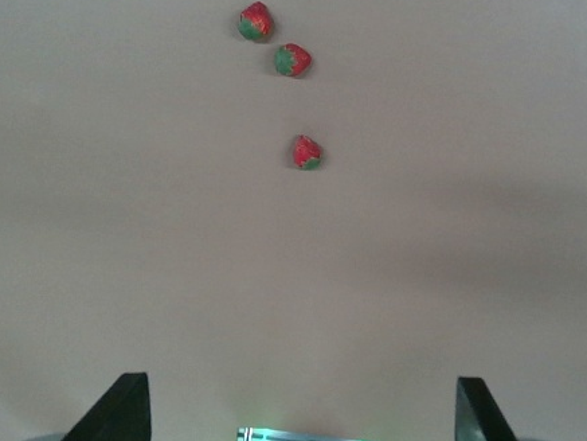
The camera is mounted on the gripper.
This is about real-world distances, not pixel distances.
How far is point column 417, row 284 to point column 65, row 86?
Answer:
453 mm.
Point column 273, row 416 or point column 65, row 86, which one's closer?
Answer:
Point column 65, row 86.
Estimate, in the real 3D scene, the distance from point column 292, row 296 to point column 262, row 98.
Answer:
240 mm.
